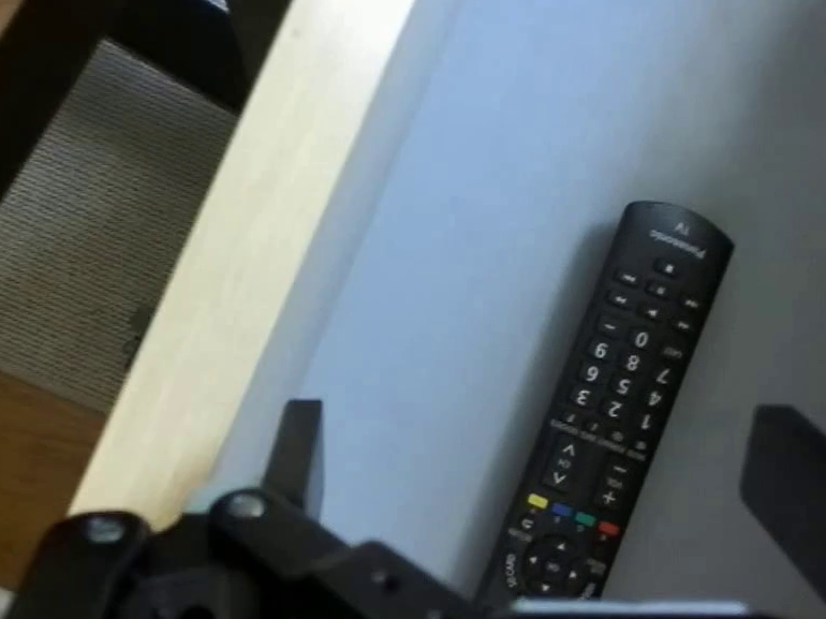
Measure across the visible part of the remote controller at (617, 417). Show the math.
Real span ~ 4.8 cm
Edge pixels: (555, 394), (662, 435)
Apparent span = sqrt((662 - 555)**2 + (435 - 394)**2) = 115 px
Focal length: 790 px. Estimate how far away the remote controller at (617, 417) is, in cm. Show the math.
Distance = focal length * real span / apparent span = 790 * 4.8 / 115 = 33.0 cm
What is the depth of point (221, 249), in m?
0.166
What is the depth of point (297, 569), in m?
0.096
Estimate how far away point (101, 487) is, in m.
0.161
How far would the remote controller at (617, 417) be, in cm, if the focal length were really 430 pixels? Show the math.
Distance = focal length * real span / apparent span = 430 * 4.8 / 115 = 17.9 cm
